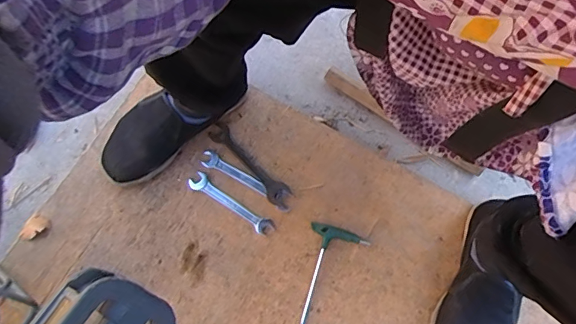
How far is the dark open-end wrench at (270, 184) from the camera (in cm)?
70.7
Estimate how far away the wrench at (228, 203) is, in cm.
68.9
